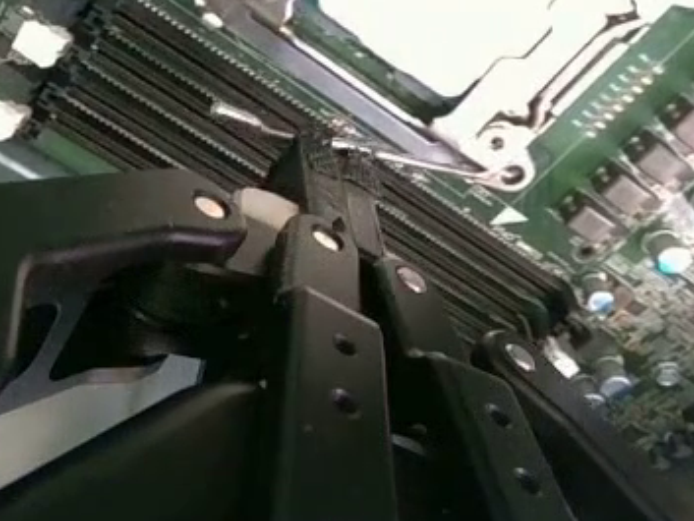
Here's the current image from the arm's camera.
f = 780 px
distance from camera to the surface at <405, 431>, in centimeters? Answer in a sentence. The surface at <405, 431> has a depth from the camera of 10.2 cm.
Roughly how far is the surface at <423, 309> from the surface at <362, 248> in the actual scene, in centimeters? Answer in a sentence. In the real scene, the surface at <423, 309> and the surface at <362, 248> are separated by 1.6 cm, point to point.
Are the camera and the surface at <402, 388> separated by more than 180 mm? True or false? False.
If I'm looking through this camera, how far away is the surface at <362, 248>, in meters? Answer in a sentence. Measured from the camera, the surface at <362, 248> is 0.129 m away.
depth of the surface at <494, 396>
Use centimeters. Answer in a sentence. The camera sees the surface at <494, 396> at a depth of 10.1 cm.
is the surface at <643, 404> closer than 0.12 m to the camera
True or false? False.
